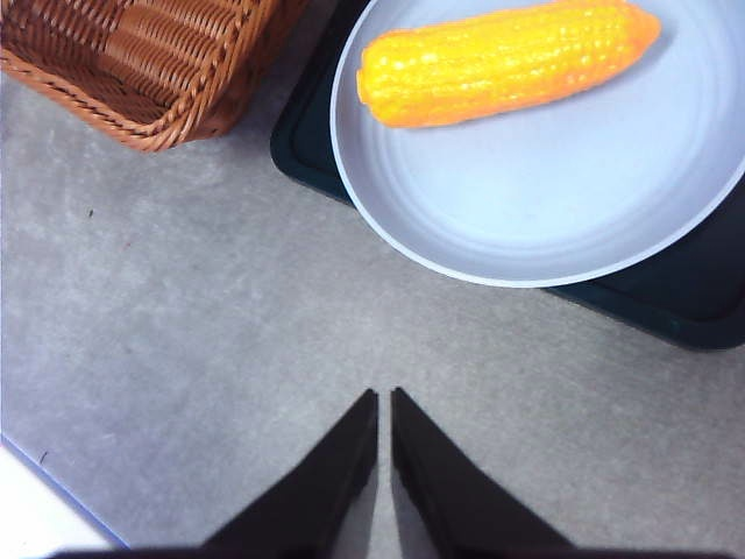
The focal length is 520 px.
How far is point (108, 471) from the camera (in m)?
0.309
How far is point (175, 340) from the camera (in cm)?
31.4
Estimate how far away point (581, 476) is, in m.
0.232
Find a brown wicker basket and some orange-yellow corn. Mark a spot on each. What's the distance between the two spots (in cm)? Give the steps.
Brown wicker basket: at (128, 70), depth ≈ 36.4 cm
Orange-yellow corn: at (504, 61), depth ≈ 23.7 cm
Difference in the image plane ≈ 23.5 cm
Depth difference = 36.4 − 23.7 = 12.7 cm
Distance = √(difference in the image plane² + depth difference²) = √(23.5² + 12.7²) = 26.7 cm
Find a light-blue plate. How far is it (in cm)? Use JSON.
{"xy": [547, 197], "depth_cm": 25.5}
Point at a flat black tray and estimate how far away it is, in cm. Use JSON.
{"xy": [686, 291], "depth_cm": 23.1}
